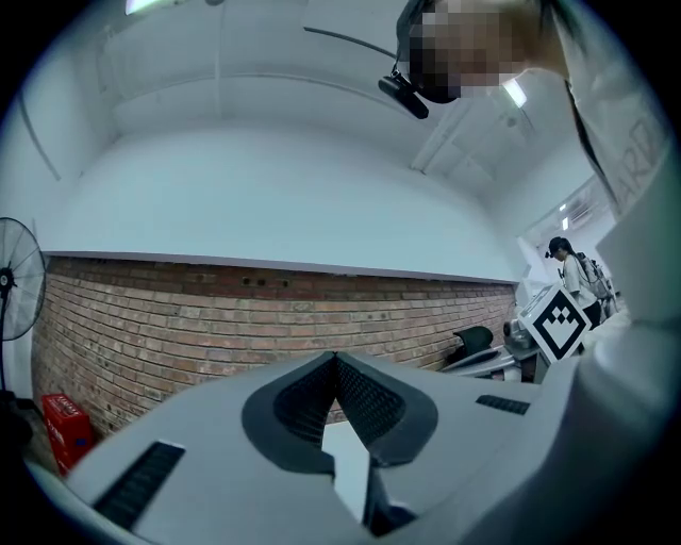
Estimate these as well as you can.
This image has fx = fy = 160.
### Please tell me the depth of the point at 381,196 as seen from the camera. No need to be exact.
1206 mm.

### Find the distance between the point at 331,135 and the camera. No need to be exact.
1442 mm.

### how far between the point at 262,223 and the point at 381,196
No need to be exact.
928 mm.

